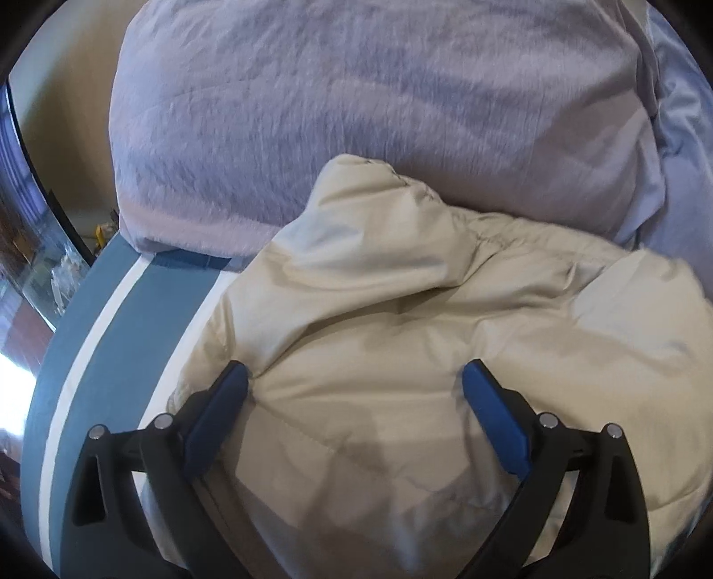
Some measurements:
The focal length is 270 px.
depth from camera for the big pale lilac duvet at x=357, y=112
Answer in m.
Approximately 0.133 meters
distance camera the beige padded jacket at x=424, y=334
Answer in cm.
Approximately 12.3 centimeters
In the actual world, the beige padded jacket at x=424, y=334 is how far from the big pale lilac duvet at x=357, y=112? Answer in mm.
Approximately 126 millimeters
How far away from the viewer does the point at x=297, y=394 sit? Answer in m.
Approximately 0.106 meters
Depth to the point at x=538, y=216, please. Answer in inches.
Approximately 6.3 inches
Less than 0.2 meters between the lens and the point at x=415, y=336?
Yes
